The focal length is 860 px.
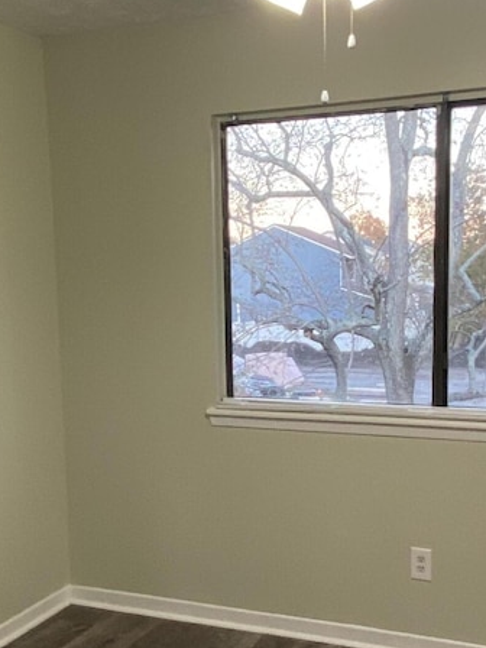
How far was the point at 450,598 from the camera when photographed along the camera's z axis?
311cm

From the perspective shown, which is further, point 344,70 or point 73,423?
point 73,423

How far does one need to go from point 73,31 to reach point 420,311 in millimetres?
1779

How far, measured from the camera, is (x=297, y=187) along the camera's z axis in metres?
3.37

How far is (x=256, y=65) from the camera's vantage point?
10.9 ft

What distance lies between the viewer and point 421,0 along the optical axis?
9.98ft

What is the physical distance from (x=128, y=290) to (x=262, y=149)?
0.79 metres

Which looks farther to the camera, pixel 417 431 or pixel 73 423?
pixel 73 423

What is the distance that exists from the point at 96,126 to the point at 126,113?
148mm

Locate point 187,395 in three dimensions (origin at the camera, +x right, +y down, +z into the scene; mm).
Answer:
(-228, 297, 3508)

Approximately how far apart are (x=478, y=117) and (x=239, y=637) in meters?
2.18

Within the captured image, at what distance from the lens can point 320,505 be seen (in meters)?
3.31

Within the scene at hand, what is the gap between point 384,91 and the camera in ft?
10.2

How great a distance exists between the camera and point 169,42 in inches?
136

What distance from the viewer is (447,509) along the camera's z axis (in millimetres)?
3102

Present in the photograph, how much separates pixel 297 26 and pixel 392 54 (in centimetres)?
39

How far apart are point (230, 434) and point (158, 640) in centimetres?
88

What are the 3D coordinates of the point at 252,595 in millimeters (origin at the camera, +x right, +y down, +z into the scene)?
(39, 1116, 3444)

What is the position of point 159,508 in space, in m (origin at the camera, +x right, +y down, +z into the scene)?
(-0.35, 0.79, 3.60)

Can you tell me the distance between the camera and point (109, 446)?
3685mm
